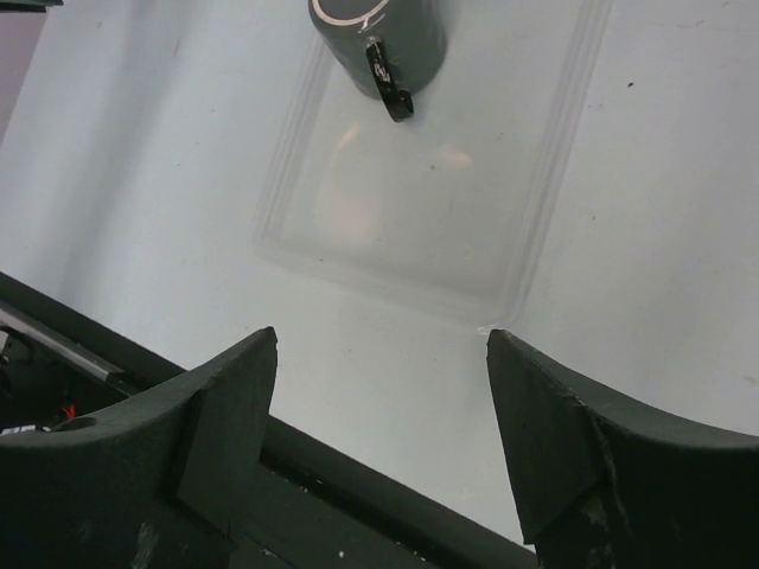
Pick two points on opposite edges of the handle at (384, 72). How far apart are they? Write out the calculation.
Actual size ≈ 6.3 cm
Edge pixels: (369, 38), (406, 118)
Size in pixels = sqrt((406 - 369)^2 + (118 - 38)^2) = 88 px
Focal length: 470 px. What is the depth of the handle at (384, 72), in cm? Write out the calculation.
Depth = focal length * actual size / size in pixels = 470 * 6.3 / 88 = 33.6 cm
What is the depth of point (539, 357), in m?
0.117
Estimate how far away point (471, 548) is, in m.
0.339
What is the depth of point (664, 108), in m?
0.327
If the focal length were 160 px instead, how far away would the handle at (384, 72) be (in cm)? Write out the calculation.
Depth = focal length * actual size / size in pixels = 160 * 6.3 / 88 = 11.5 cm
